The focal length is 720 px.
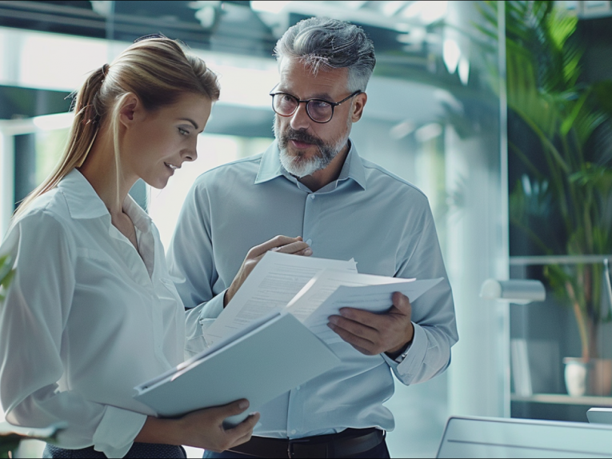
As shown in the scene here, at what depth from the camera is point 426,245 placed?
186 cm

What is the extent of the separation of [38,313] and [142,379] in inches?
9.0

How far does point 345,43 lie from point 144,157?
70cm

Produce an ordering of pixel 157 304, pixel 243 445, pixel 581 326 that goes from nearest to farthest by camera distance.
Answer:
pixel 157 304, pixel 243 445, pixel 581 326

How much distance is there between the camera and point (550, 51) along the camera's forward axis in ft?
12.2

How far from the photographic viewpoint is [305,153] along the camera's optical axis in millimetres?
1785

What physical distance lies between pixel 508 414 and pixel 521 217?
1.06 m

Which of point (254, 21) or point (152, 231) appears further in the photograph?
point (254, 21)

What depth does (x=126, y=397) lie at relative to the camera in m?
1.20

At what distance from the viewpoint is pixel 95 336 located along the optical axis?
117cm

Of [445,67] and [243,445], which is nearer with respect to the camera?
[243,445]

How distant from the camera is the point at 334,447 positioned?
5.40 feet

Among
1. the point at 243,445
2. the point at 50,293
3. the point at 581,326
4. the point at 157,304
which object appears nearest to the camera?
the point at 50,293

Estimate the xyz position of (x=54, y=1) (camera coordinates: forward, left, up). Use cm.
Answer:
(361, 126, 114)

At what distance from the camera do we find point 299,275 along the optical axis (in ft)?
4.25

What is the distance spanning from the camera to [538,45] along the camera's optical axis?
3.76 m

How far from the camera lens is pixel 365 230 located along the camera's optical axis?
6.04 feet

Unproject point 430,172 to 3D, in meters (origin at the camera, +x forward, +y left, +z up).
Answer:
(4.08, -0.71, 0.33)

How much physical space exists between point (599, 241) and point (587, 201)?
21 centimetres

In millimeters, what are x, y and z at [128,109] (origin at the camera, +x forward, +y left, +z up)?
(1335, 329, 223)

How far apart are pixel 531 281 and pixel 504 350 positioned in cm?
97

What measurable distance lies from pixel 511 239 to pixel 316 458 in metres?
2.56
